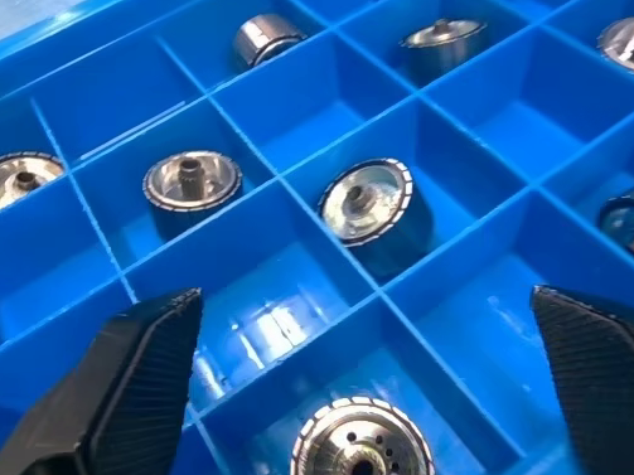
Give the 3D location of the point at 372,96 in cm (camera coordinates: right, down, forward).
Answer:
(2.2, -5.6, 20.0)

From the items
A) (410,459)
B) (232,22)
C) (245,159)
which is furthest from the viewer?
(232,22)

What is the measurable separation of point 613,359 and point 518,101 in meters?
0.16

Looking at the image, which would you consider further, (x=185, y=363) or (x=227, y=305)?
(x=227, y=305)

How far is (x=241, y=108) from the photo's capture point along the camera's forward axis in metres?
0.20

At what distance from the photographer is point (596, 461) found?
0.08 metres

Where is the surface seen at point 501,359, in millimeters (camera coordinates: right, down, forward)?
(59, 39, 158)

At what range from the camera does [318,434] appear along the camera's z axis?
13.8cm

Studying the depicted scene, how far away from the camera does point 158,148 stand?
18.4 cm

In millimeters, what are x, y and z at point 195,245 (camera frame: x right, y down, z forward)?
(-38, 2, 157)

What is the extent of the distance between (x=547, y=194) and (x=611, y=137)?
0.04 metres

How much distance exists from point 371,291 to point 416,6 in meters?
0.14

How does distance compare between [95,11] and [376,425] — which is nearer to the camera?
[376,425]

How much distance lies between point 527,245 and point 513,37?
79 mm

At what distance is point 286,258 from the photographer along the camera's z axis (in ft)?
0.60

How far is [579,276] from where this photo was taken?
0.15m

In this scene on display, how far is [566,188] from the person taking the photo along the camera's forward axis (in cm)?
16.8

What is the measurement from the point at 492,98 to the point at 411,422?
0.13 meters

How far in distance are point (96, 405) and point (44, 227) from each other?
13.9 cm

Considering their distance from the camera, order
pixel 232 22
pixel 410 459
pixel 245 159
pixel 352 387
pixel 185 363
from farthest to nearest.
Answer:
pixel 232 22 > pixel 245 159 > pixel 352 387 > pixel 410 459 > pixel 185 363

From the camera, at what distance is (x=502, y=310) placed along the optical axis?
0.17 m

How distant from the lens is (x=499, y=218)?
15.2 cm

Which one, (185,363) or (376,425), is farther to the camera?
(376,425)
